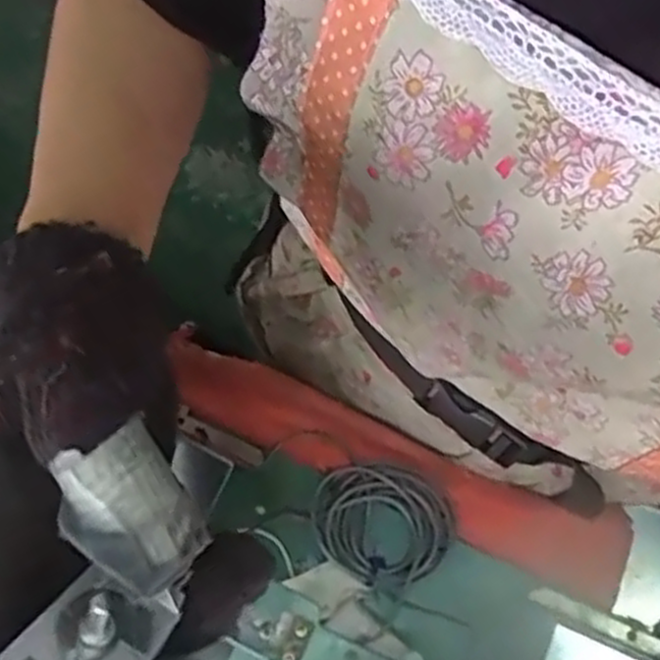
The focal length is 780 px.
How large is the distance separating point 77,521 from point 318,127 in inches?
6.08

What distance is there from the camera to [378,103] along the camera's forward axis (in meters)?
0.250

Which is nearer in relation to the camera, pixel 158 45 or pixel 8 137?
pixel 158 45

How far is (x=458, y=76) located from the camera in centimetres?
23.4

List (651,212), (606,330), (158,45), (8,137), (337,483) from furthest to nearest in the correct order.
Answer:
(8,137) → (337,483) → (158,45) → (606,330) → (651,212)

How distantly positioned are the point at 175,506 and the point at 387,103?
5.49 inches

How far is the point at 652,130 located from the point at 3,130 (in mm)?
1738

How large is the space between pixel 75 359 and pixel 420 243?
12.6 cm

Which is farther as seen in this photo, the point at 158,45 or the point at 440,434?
the point at 440,434

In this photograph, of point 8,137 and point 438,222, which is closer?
point 438,222

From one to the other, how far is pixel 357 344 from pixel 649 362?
0.190 meters

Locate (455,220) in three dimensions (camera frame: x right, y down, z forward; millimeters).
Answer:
(42, -37, 259)

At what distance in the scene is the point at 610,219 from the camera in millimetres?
238

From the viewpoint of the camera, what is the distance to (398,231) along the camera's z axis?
28.0 centimetres

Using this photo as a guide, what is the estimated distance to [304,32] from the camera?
26.8cm

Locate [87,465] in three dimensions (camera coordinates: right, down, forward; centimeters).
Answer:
(-6.3, 3.5, 20.9)

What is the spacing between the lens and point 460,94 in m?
0.239

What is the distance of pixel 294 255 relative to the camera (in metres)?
0.471

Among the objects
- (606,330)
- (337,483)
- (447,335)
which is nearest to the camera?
(606,330)

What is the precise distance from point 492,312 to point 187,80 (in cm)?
19.6

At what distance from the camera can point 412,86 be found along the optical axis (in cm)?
24.1

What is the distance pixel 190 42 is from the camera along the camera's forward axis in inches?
14.36

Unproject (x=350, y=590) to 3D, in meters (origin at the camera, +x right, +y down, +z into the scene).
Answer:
(0.011, 0.144, 0.452)
